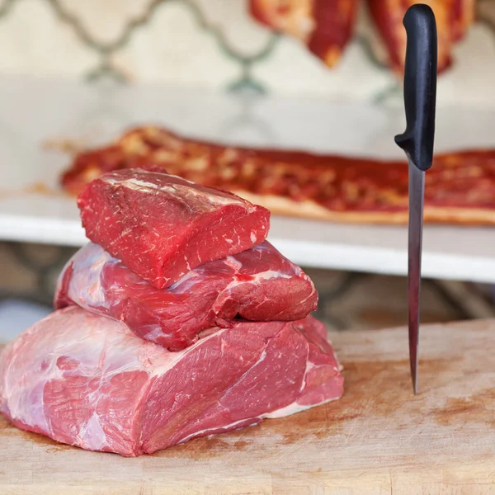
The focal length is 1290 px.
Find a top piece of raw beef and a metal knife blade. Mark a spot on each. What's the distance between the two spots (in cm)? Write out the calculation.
Top piece of raw beef: pixel (167, 222), depth ~ 96.2 cm
Metal knife blade: pixel (414, 261), depth ~ 105.2 cm
Gap across the image ~ 19.9 cm
Depth gap = 105.2 - 96.2 = 9.0 cm
Distance = sqrt(gap across the image**2 + depth gap**2) = sqrt(19.9**2 + 9.0**2) = 21.8 cm
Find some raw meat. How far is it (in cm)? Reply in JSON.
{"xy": [188, 295], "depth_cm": 96.2}
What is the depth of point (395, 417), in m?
1.041
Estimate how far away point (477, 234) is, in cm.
156.0
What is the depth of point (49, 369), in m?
1.009
